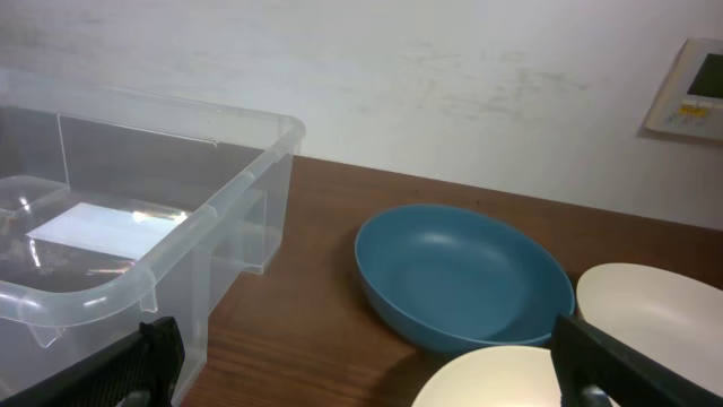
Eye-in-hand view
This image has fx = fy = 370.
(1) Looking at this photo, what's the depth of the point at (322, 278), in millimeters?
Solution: 365 millimeters
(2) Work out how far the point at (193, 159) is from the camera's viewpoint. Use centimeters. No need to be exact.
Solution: 39 centimeters
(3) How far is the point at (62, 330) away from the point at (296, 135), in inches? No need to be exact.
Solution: 9 inches
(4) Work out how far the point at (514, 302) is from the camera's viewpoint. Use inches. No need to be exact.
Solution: 14 inches
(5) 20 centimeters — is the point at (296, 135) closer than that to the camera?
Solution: No
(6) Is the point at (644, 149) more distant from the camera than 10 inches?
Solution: Yes
